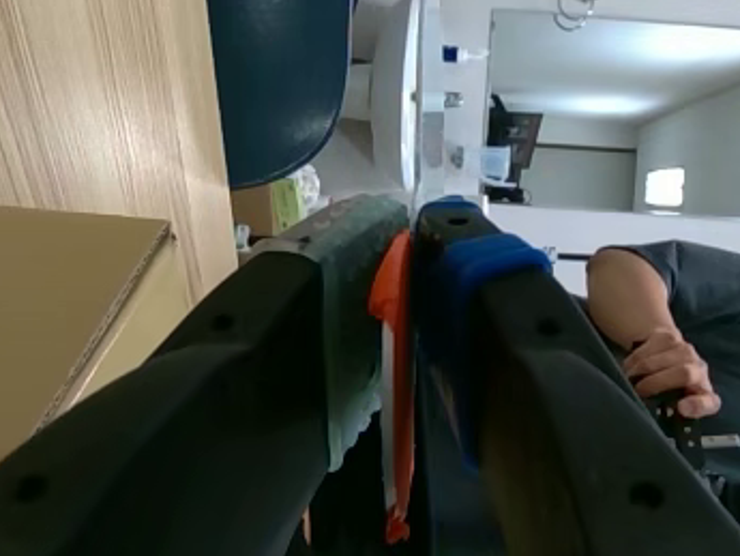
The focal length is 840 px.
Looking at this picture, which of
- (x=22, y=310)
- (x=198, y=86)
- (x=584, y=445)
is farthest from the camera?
(x=198, y=86)

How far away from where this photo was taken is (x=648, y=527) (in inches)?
2.44

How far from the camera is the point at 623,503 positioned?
0.211ft

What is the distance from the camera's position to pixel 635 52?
263.3 cm

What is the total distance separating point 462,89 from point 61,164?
7.657 feet

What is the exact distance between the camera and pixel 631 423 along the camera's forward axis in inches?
2.87

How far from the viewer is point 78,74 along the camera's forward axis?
1.217 feet

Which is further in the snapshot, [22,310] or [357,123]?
[357,123]

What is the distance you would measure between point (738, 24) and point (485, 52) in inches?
31.74

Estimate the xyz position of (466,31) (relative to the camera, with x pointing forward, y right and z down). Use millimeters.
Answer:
(2601, 304, -782)

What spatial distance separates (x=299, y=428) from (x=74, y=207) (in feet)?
1.03

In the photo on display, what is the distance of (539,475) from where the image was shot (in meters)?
0.08

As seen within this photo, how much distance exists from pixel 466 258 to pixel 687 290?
1.00 meters

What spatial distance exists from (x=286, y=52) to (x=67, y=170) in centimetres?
24.7

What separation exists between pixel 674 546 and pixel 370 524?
91.3 centimetres

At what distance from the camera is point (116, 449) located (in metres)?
0.07

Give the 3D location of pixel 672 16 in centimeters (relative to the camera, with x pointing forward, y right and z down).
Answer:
(248.6, 94.6, -82.2)

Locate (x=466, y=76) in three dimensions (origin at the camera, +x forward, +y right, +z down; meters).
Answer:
(2.591, 0.302, -0.634)

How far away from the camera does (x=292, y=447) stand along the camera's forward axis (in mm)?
99

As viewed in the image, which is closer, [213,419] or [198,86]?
[213,419]

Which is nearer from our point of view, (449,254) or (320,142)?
(449,254)

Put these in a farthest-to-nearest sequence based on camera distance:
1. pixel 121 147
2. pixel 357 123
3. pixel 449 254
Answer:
pixel 357 123, pixel 121 147, pixel 449 254

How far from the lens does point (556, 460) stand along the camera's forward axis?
0.234ft
